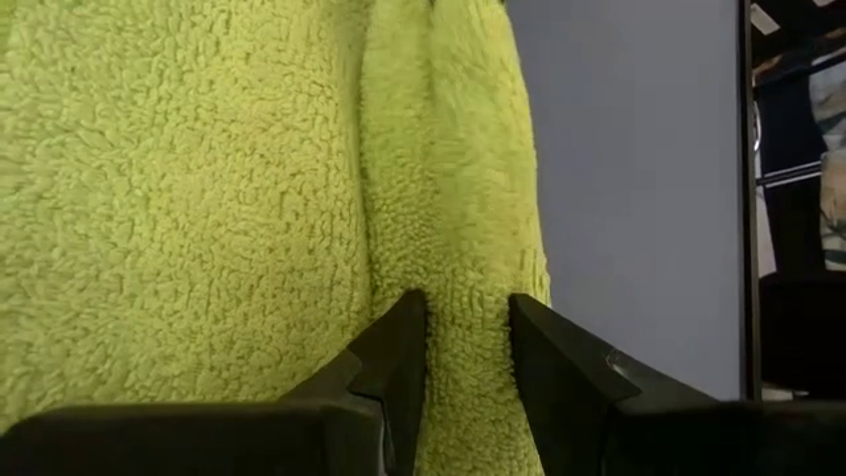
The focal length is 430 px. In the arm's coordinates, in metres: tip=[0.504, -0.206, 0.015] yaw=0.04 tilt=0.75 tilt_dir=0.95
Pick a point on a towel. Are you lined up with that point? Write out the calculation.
Towel: pixel (463, 265)
Spot straight below the gripper: (466, 316)
Offset right in the picture ≈ -0.008 m
Offset up in the picture ≈ 0.011 m
Picture right, in the arm's axes = (cos(yaw), sin(yaw)) = (cos(0.04), sin(0.04)) = (0.999, 0.040)
Picture up, in the arm's axes = (-sin(yaw), cos(yaw)) = (-0.040, 0.999)
Move = offset right × picture right + offset up × picture up = -0.008 × (0.999, 0.040) + 0.011 × (-0.040, 0.999) = (-0.008, 0.011) m
Target = tip + move = (0.504, -0.206) + (-0.008, 0.011) = (0.496, -0.195) m
Length of the move = √((-0.008)² + 0.011²) = 0.014 m
Lined up (within 0.02 m)? 0.014 < 0.02, so yes
